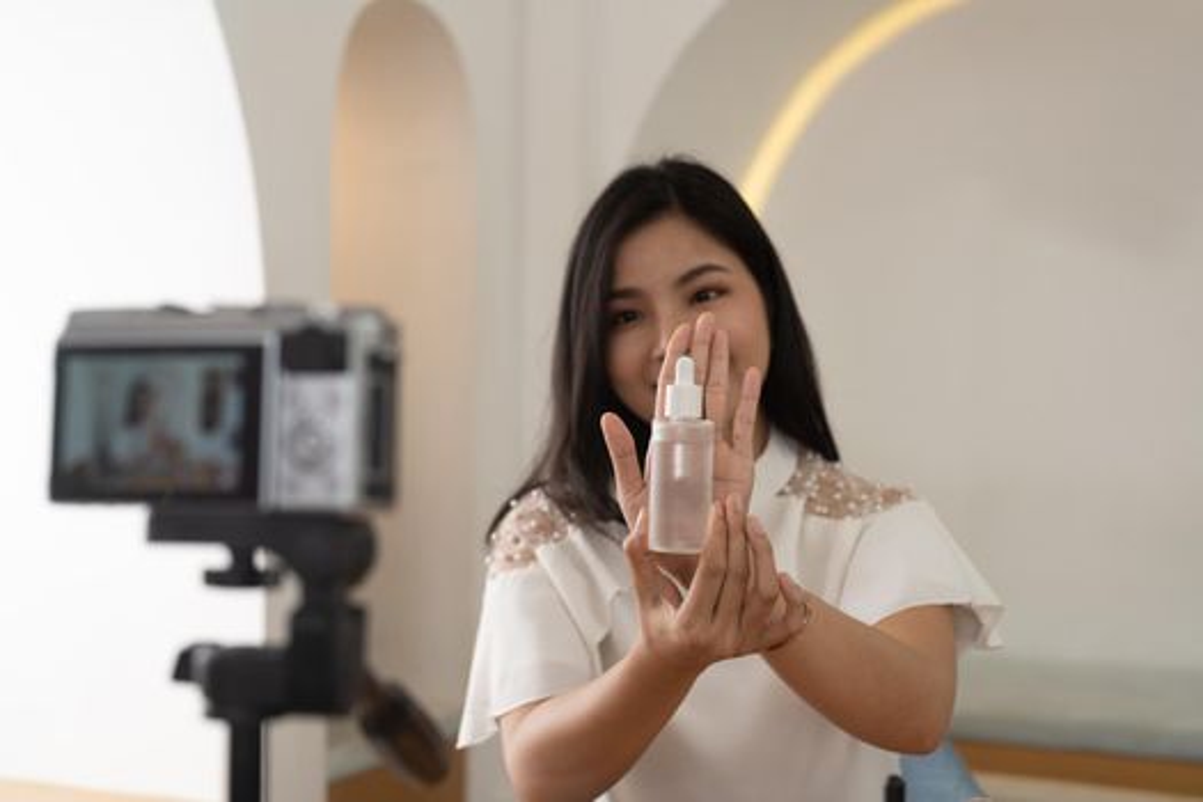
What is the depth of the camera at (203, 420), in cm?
63.3
